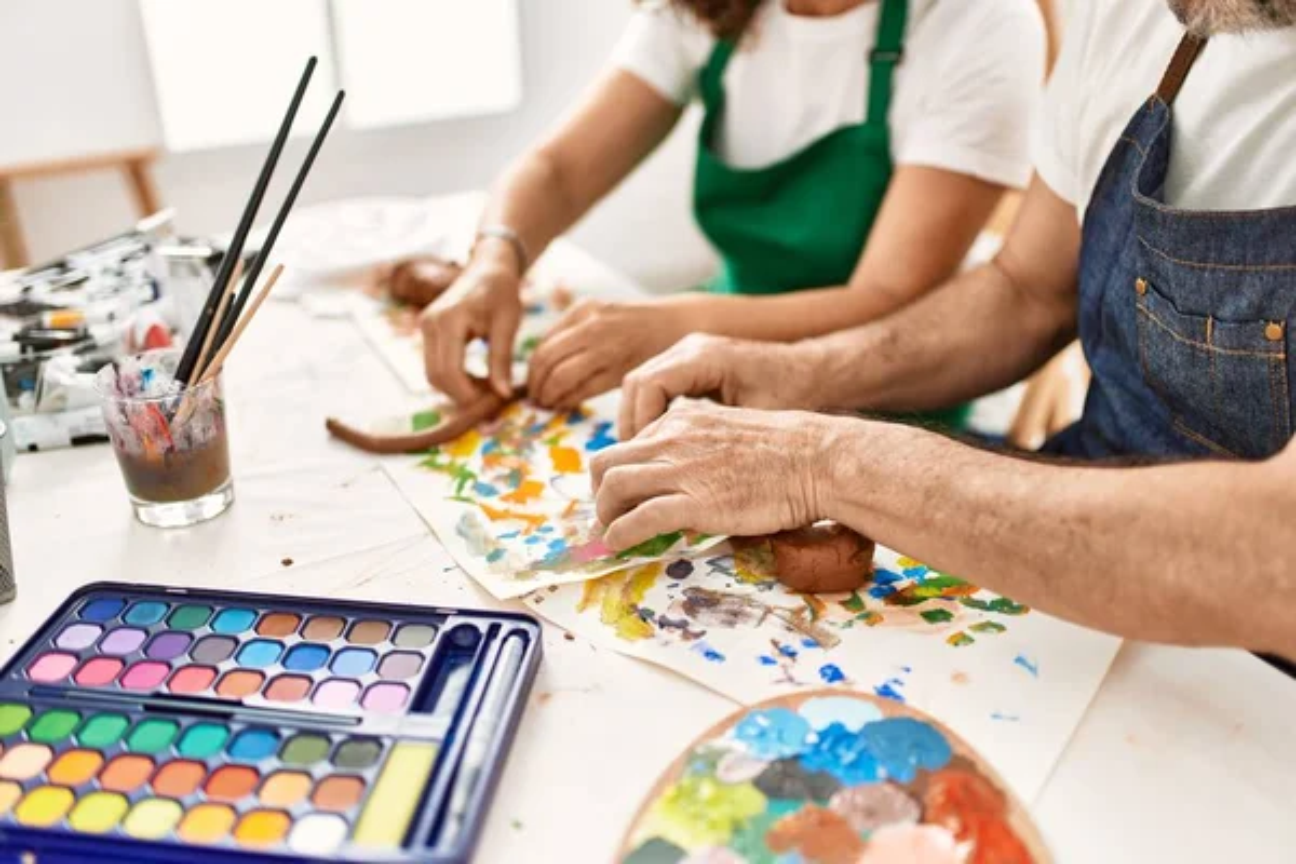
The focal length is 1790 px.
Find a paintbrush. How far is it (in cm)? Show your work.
Pixel: (240, 234)
Opposite edges: (180, 381), (314, 61)
Apparent span = √((314 - 180)² + (381 - 61)²) = 347 px
Real span ≈ 21.3 cm
Distance from the camera = focal length × real span / apparent span = 1790 × 21.3 / 347 = 109.9 cm
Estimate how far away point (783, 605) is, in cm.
101.5
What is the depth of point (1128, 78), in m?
1.174
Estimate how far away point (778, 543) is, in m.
1.038
